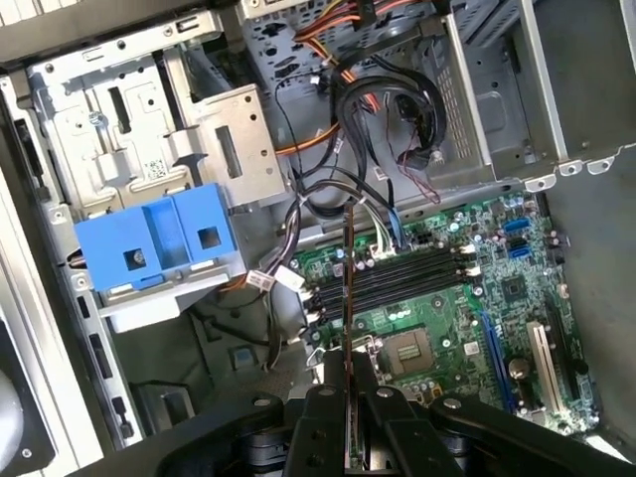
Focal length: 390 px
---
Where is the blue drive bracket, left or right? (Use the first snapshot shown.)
left
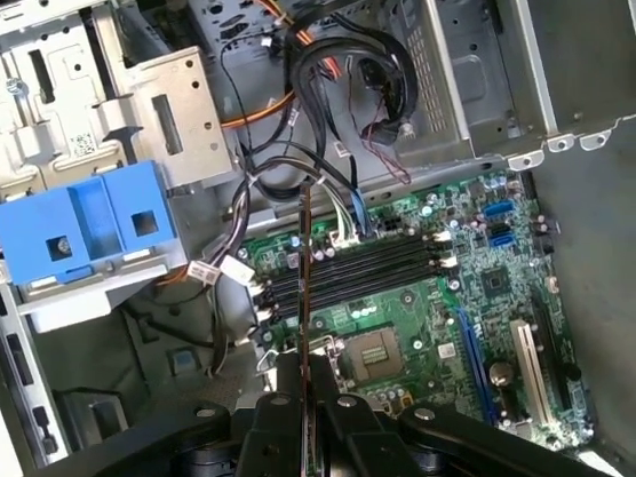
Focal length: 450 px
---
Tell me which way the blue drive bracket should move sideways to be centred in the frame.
right
